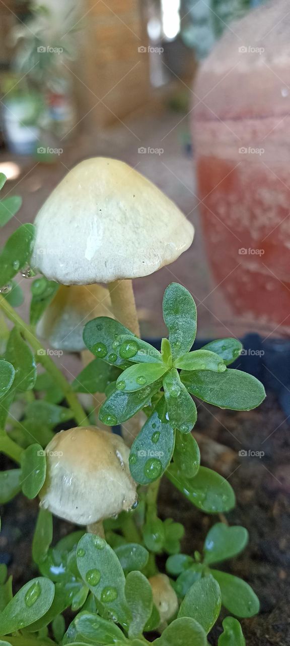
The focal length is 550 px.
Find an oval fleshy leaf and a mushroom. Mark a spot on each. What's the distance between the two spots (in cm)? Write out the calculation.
Oval fleshy leaf: at (103, 574), depth ≈ 10.0 cm
Mushroom: at (109, 232), depth ≈ 11.5 cm
Difference across the image ≈ 6.4 cm
Depth difference = 11.5 - 10.0 = 1.5 cm
Straight-line distance = √(difference across the image² + depth difference²) = √(6.4² + 1.5²) = 6.6 cm
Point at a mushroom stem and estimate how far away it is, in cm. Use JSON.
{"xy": [124, 304], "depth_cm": 13.8}
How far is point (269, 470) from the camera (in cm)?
17.2
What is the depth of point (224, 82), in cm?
18.3
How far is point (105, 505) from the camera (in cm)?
11.4
